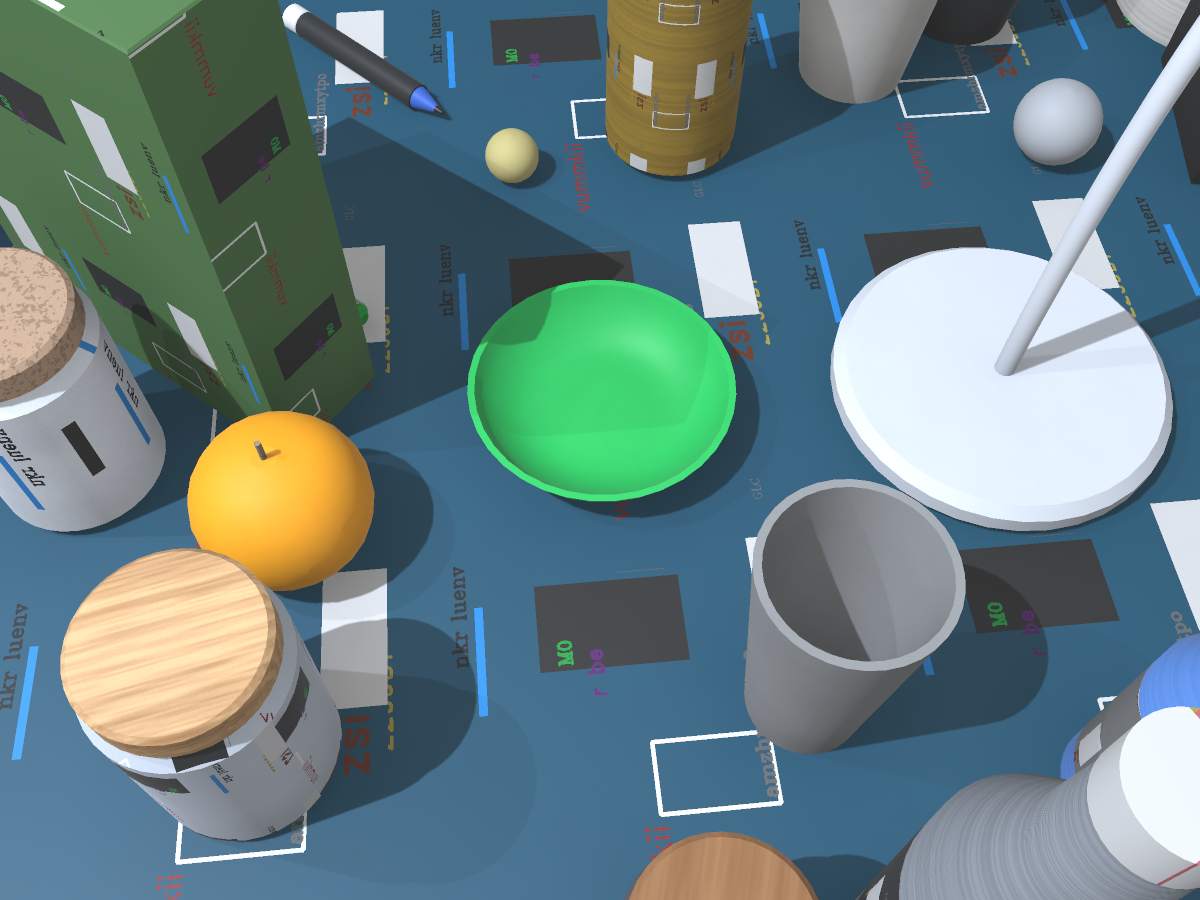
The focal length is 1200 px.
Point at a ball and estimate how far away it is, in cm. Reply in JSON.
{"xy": [1058, 121], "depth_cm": 59.0}
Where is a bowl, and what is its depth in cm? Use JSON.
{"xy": [601, 390], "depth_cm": 54.1}
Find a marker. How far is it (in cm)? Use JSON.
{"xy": [359, 59], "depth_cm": 64.2}
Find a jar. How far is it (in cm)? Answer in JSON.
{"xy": [202, 693], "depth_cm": 35.5}
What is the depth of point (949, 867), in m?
0.290
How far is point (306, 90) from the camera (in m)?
0.647
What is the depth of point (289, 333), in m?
0.473
